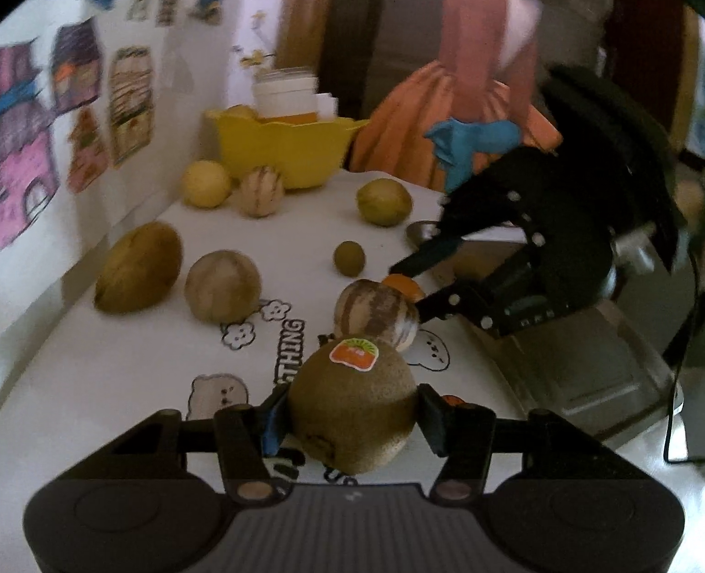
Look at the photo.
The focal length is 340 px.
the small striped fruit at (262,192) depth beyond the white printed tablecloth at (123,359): 17.0 centimetres
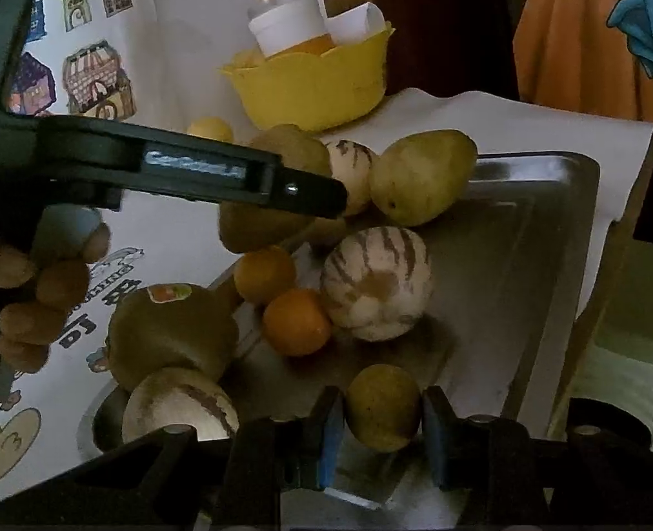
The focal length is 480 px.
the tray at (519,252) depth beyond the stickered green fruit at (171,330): 4.1 centimetres
